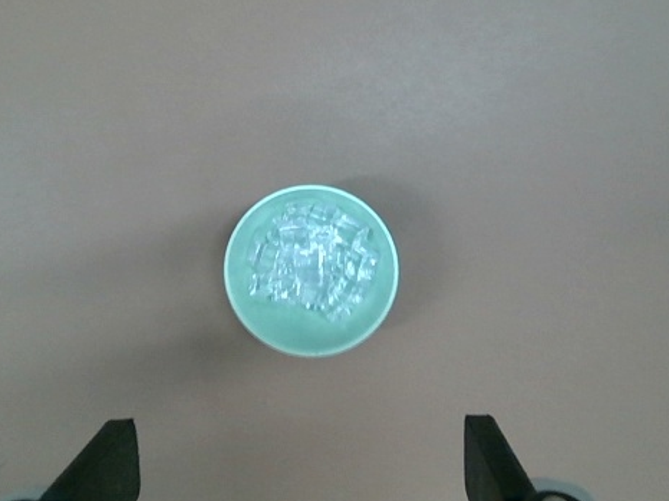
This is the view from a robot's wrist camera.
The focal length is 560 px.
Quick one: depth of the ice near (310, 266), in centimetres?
45.4 centimetres
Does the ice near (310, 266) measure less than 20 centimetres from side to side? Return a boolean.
True
